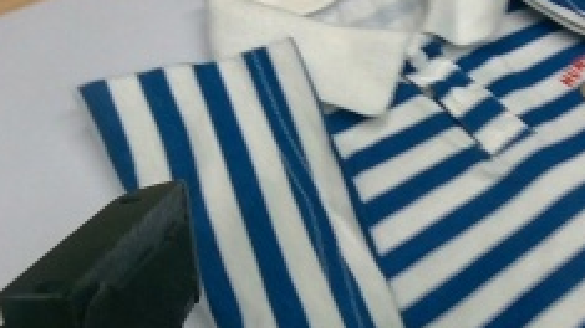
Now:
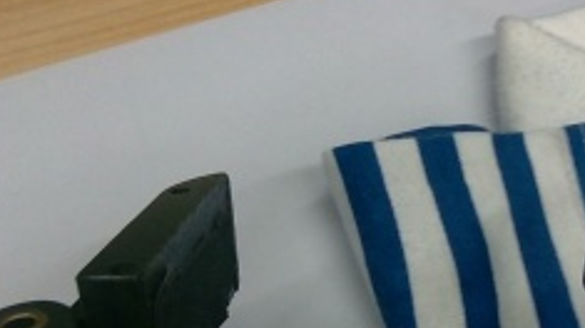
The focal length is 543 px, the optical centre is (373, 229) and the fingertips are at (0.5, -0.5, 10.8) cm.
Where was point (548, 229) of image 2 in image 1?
[240, 129]
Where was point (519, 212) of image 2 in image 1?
[217, 118]
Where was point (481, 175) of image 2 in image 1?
[185, 93]
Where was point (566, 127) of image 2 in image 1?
[242, 53]
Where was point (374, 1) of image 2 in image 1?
out of view
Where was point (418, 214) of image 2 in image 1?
[140, 122]
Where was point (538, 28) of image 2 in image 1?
out of view
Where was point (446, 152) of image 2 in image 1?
[158, 80]
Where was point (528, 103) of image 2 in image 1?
[224, 43]
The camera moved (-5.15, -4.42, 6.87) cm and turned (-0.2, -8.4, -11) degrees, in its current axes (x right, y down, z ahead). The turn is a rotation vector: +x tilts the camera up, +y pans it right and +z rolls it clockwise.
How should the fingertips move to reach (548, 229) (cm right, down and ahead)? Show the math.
Match in image 1: (240, 129)
Lens distortion: small
Without the rotation = (240, 129) rotated by (0.2, 8.4, 11) degrees = (343, 114)
Shift in x = 343 - 548 = -205 px
Pixels from centre = 343 - 373 = -30 px
Depth = (focal length * move right - pixels from centre * move ahead) / shift = (543 * (-5.15) - (-30) * 6.87) / (-205) = (-2796.45 - (-206.1)) / (-205) = -2590.35 / (-205) = 12.6 cm
Right of the camera = (x - centre x) * depth / focal length = (548 - 373) * 12.6 / 543 = 4.1 cm
Down from the camera = (y - centre y) * depth / focal length = (229 - 229) * 12.6 / 543 = 0.0 cm
From the fingertips = (right, down, depth) - fingertips = (4.1, 0.0, 12.6) - (0.5, -0.5, 10.8) = (3.6, 0.5, 1.8) cm
Would the fingertips close on that exact spot? no
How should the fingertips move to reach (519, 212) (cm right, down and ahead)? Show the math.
Match in image 1: (217, 118)
Lens distortion: small
Without the rotation = (217, 118) rotated by (0.2, 8.4, 11) degrees = (323, 100)
Shift in x = 323 - 519 = -196 px
Pixels from centre = 323 - 373 = -50 px
Depth = (focal length * move right - pixels from centre * move ahead) / shift = (543 * (-5.15) - (-50) * 6.87) / (-196) = (-2796.45 - (-343.5)) / (-196) = -2452.95 / (-196) = 12.5 cm
Right of the camera = (x - centre x) * depth / focal length = (519 - 373) * 12.5 / 543 = 3.4 cm
Down from the camera = (y - centre y) * depth / focal length = (212 - 229) * 12.5 / 543 = -0.4 cm
From the fingertips = (right, down, depth) - fingertips = (3.4, -0.4, 12.5) - (0.5, -0.5, 10.8) = (2.9, 0.1, 1.7) cm
Would the fingertips close on that exact spot? no
